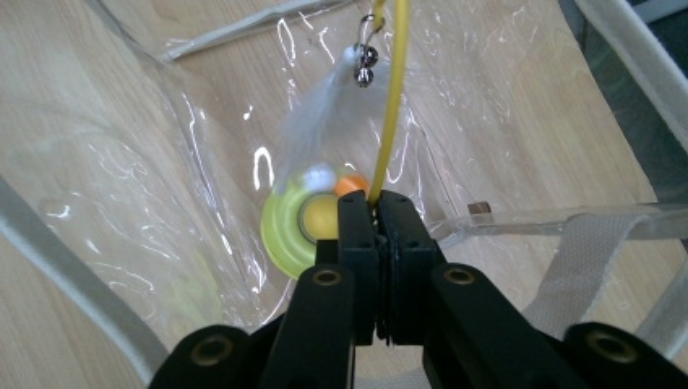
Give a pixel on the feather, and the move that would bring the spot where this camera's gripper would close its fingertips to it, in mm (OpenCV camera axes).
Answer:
[313, 122], offset (-33, -71, 189)

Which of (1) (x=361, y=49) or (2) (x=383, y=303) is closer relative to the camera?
(2) (x=383, y=303)

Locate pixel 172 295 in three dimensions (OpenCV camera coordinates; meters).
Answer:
(-0.133, 0.079, 0.276)

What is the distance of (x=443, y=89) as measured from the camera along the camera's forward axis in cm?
32.0

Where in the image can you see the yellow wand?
[393,98]

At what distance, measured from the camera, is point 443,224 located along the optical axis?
0.309 m

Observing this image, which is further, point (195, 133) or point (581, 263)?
point (195, 133)

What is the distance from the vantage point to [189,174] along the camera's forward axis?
0.934ft

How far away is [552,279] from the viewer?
5.53 inches

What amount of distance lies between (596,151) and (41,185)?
1.587 ft

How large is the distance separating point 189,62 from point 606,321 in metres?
0.438

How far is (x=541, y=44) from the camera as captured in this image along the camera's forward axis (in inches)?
13.31

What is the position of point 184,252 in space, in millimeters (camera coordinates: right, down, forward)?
(-126, 45, 279)

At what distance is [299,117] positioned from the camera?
300 mm

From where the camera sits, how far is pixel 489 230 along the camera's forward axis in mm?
263

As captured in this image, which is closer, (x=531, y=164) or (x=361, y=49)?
(x=361, y=49)

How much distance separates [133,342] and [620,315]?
40.3 cm

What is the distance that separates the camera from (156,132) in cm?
28.4

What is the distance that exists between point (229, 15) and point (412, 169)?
0.206 meters
